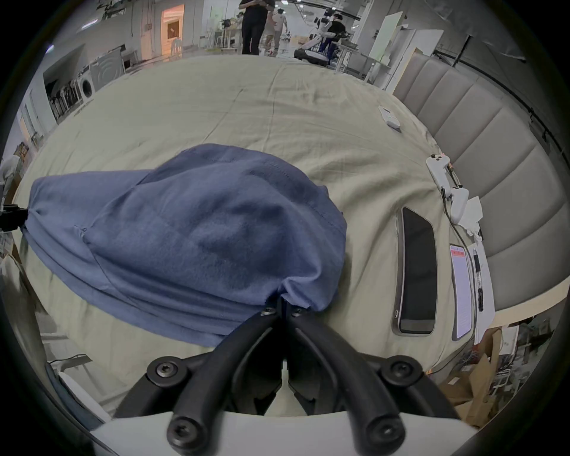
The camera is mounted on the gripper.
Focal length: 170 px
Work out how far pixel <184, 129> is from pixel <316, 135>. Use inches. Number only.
8
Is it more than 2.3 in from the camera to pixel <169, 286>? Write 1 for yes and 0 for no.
1
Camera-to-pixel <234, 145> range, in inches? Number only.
8
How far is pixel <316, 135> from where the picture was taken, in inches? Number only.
9
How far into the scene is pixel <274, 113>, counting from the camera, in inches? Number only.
10
